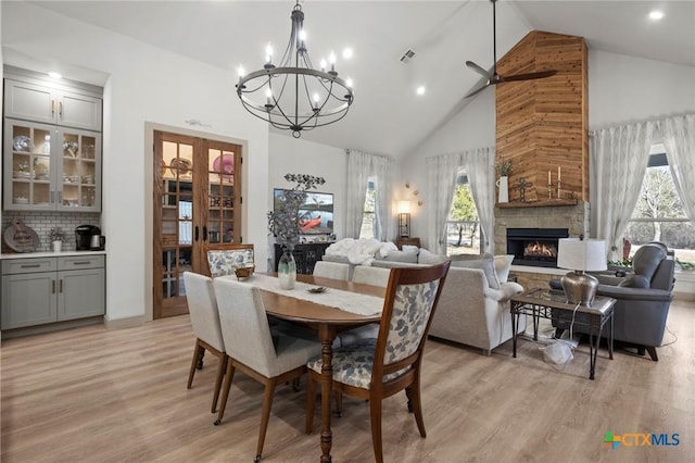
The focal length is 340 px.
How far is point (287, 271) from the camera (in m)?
2.494
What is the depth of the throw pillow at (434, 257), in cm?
346.3
